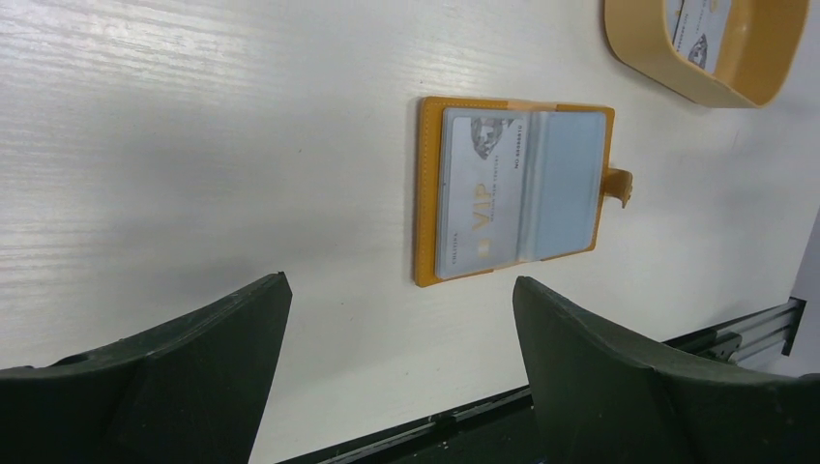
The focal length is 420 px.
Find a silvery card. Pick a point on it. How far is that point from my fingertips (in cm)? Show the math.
Where the fingertips would meet: at (402, 283), depth ≈ 14.9 cm
Silvery card: at (485, 132), depth ≈ 22.8 cm
Ahead = object depth - fingertip depth = 22.8 - 14.9 = 7.9 cm
Right of the fingertips ≈ 4.3 cm
Down from the fingertips ≈ -7.3 cm
Distance = sqrt(ahead^2 + right^2 + down^2) = sqrt(7.9^2 + 4.3^2 + (-7.3)^2) = 11.6 cm
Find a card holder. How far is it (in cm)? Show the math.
Location: (516, 179)
Edges: (521, 261), (526, 102)
Size in pixels = sqrt((526 - 521)^2 + (261 - 102)^2) = 159 px
Real size ≈ 9.8 cm
Distance from the camera = focal length * real size / size in pixels = 420 * 9.8 / 159 = 25.9 cm
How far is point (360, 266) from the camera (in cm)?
22.1
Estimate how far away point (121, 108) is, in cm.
15.2
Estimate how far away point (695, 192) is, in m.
0.386
